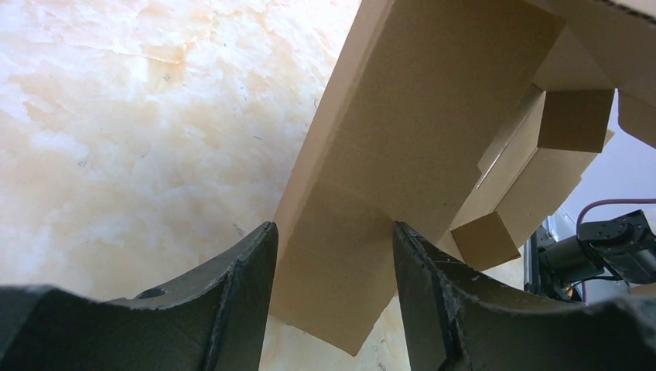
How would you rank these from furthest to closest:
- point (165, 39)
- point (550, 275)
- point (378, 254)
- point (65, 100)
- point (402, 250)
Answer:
point (550, 275), point (165, 39), point (65, 100), point (378, 254), point (402, 250)

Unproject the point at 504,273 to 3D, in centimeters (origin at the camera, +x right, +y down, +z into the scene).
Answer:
(22.8, 11.8, 44.3)

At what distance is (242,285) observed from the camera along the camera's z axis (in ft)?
0.303

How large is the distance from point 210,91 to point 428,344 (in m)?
0.259

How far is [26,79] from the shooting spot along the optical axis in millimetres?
193

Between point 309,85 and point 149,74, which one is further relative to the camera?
point 309,85

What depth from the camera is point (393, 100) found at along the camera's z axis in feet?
0.441

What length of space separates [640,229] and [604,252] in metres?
0.048

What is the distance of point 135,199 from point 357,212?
136 mm

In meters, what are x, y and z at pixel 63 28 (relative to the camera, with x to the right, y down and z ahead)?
(-0.184, -0.107, 0.224)

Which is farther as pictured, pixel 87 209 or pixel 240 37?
pixel 240 37

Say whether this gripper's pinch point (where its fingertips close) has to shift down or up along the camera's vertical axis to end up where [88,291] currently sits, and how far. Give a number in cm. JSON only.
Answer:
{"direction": "down", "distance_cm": 3.2}

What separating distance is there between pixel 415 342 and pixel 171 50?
285 mm

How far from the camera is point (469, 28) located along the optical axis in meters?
0.123

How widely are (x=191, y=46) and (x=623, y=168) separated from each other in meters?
0.838

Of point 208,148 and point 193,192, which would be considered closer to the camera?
point 193,192

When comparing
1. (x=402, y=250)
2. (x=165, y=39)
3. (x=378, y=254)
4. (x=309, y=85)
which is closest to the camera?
(x=402, y=250)

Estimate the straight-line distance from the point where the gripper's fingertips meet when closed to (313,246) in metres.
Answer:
0.018

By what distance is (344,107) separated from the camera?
13.7 cm

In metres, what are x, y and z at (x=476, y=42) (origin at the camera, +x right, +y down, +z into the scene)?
(0.054, -0.054, 0.124)

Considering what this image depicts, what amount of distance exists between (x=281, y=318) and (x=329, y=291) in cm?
3.3

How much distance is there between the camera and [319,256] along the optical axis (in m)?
0.163

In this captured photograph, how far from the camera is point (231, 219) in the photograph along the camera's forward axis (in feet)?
0.757

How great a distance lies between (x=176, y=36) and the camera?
0.943ft

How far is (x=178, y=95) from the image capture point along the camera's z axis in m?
0.256

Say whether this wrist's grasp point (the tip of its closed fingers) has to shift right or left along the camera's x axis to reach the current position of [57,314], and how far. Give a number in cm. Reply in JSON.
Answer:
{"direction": "left", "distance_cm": 2.9}

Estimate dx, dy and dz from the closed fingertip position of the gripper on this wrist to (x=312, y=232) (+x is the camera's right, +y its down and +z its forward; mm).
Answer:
(-10, 3, 9)
